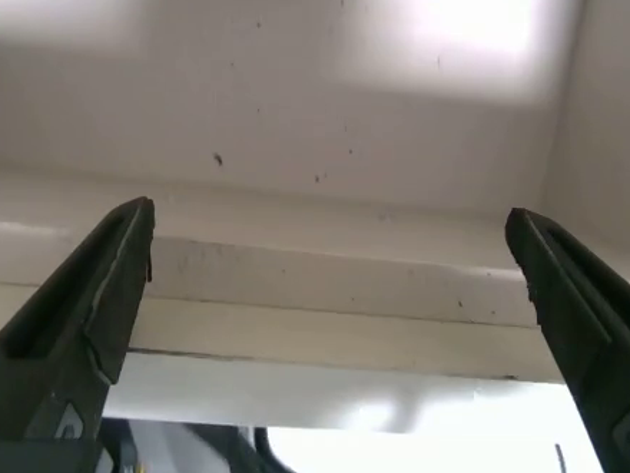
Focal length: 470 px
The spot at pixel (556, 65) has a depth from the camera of 11 inches.
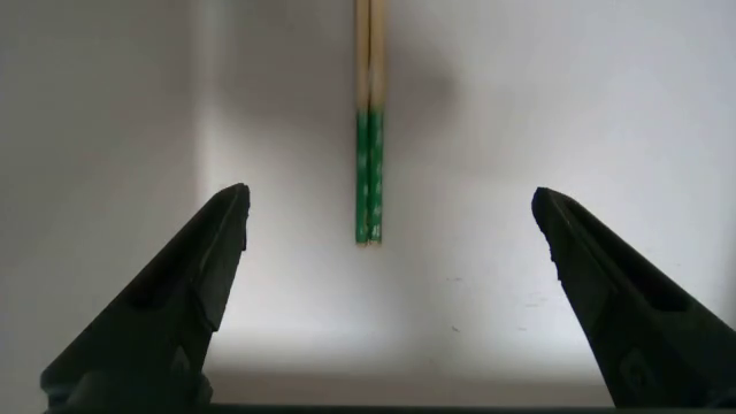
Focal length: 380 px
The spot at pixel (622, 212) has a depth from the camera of 9 inches.
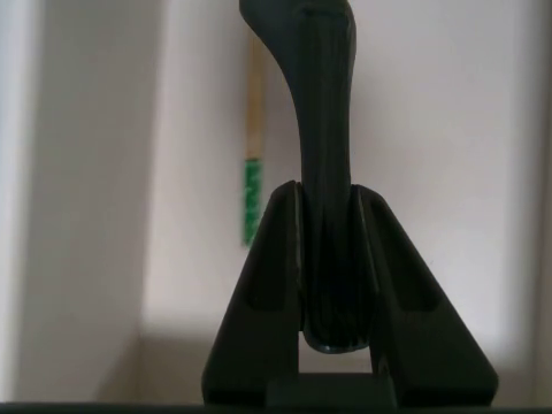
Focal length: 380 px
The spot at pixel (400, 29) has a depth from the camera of 12 inches.
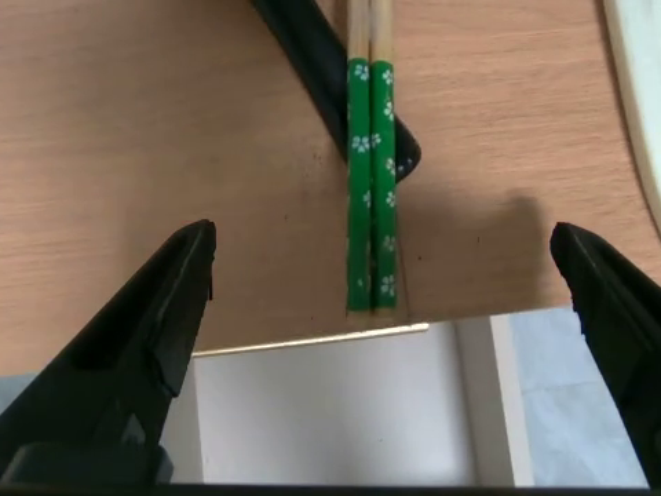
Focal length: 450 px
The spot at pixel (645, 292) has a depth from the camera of 4 inches.
